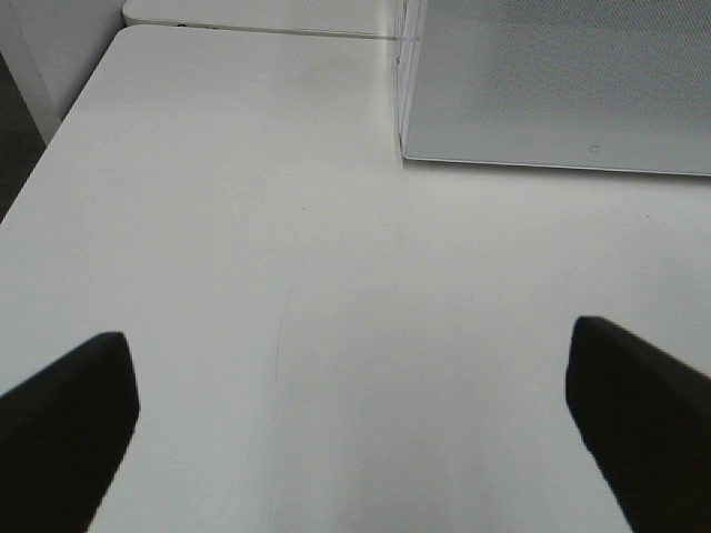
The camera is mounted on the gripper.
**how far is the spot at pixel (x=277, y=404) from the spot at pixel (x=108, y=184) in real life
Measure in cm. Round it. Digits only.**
27

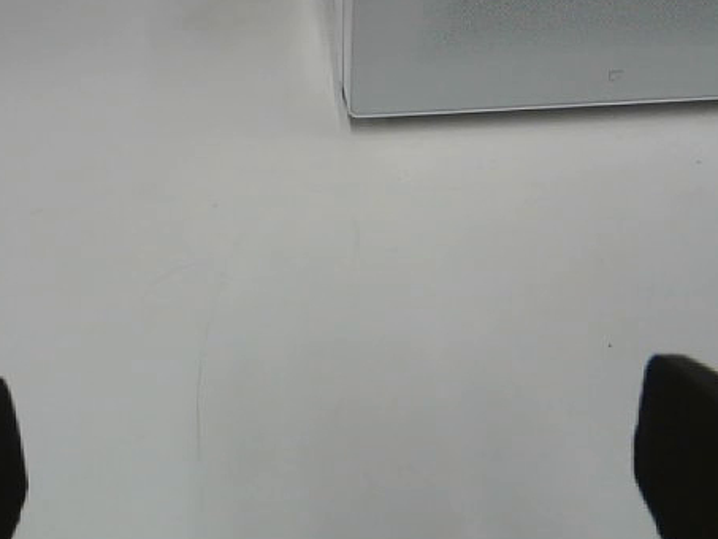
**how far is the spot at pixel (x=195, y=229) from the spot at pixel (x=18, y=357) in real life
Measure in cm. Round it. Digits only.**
12

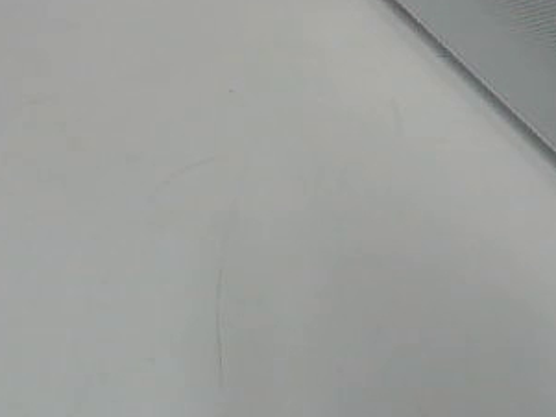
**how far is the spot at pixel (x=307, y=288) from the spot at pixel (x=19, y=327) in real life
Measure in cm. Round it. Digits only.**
13

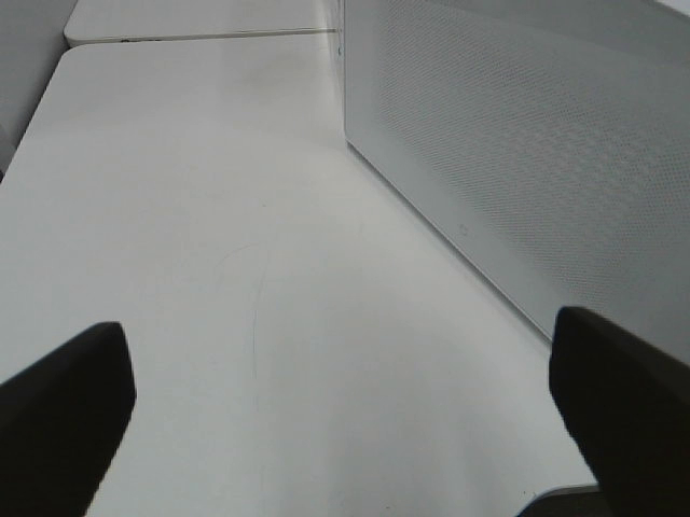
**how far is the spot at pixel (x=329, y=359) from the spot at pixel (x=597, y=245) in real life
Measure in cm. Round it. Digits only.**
20

